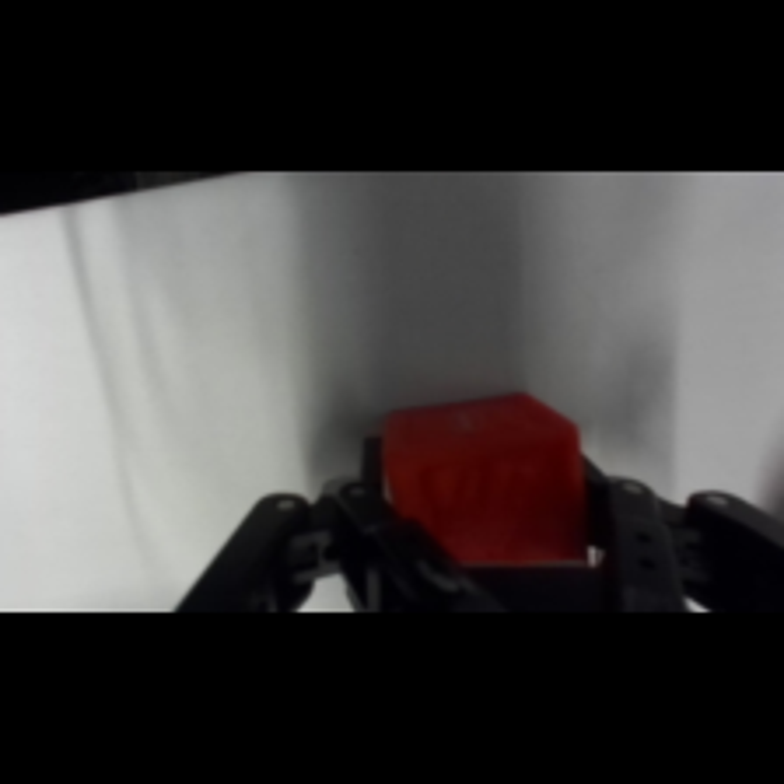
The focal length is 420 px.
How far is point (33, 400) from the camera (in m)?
0.172
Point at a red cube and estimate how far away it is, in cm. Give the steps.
Pixel: (495, 484)
Edge pixels: (390, 488), (583, 477)
Span in pixels = √((583 − 390)² + (488 − 477)²) = 193 px
Real span ≈ 5.3 cm
Depth = focal length × real span / span in pixels = 420 × 5.3 / 193 = 11.5 cm
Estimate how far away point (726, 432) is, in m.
0.162
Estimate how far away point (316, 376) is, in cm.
16.5
